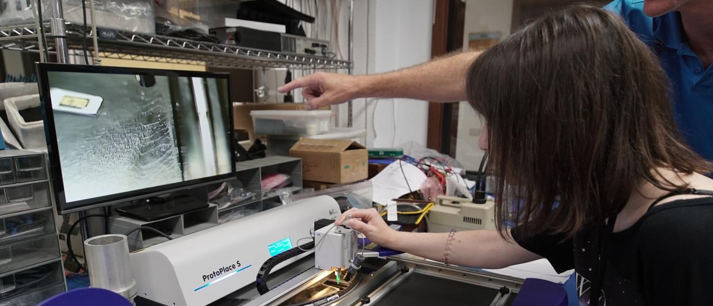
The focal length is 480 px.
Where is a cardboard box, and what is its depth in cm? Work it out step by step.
Location: (331, 160)
Endpoints: (289, 153), (366, 165)
Size in the image = √((366 − 289)² + (165 − 153)²) = 78 px
Physical size ≈ 28.2 cm
Distance from the camera = focal length × physical size / size in the image = 480 × 28.2 / 78 = 173.5 cm
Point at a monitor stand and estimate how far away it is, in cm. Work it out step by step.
Location: (162, 207)
Endpoints: (117, 211), (206, 202)
Size in the image = √((206 − 117)² + (211 − 202)²) = 89 px
Physical size ≈ 23.0 cm
Distance from the camera = focal length × physical size / size in the image = 480 × 23.0 / 89 = 124.0 cm
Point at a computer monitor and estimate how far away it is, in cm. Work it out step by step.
Location: (132, 132)
Endpoints: (45, 135), (231, 129)
Size in the image = √((231 − 45)² + (135 − 129)²) = 186 px
Physical size ≈ 44.2 cm
Distance from the camera = focal length × physical size / size in the image = 480 × 44.2 / 186 = 114.1 cm
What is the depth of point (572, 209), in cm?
82.2
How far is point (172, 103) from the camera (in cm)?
122.8
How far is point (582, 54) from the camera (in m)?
0.764
